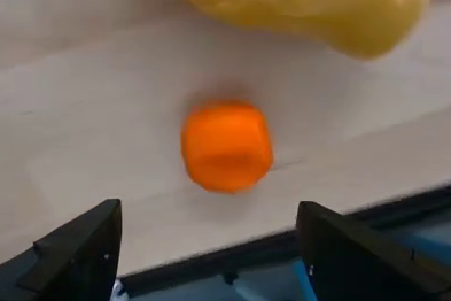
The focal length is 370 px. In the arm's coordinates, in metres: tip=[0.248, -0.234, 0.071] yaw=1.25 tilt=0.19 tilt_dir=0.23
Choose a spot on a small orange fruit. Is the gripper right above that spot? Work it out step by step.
Small orange fruit: at (227, 145)
Going straight down, the gripper lands at: (188, 117)
Error right in the picture ≈ 0.015 m
Error up in the picture ≈ -0.008 m
Picture right, in the arm's axes = (cos(yaw), sin(yaw)) = (cos(1.25), sin(1.25)) = (0.315, 0.949)
Picture up, in the arm's axes = (-sin(yaw), cos(yaw)) = (-0.949, 0.315)
Move = error right · picture right + error up · picture up = 0.015 · (0.315, 0.949) + (-0.008) · (-0.949, 0.315) = (0.012, 0.012) m
Target = tip + move = (0.248, -0.234) + (0.012, 0.012) = (0.260, -0.222) m
Distance to move = √(0.012² + 0.012²) = 0.017 m
Lined up (within 0.02 m)? 0.017 < 0.02, so yes
